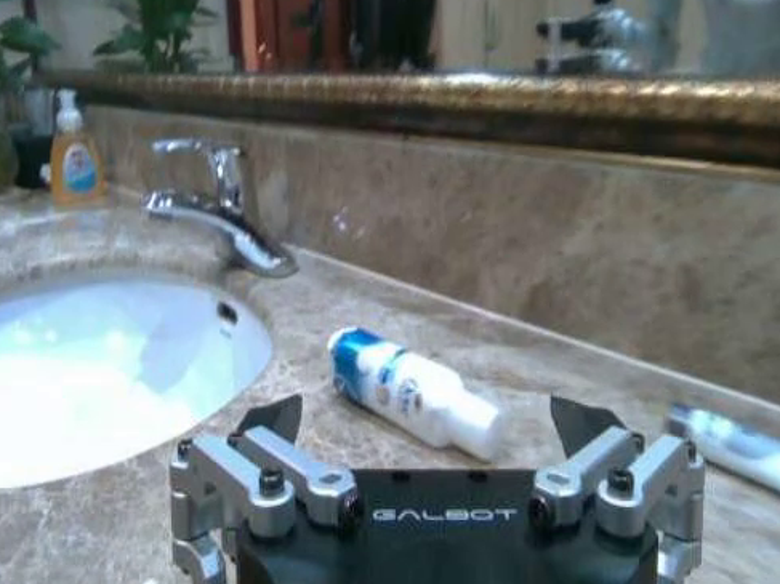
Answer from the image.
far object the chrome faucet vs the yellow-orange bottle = The yellow-orange bottle.
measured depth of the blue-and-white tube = 356 millimeters.
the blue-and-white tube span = 143 millimeters.
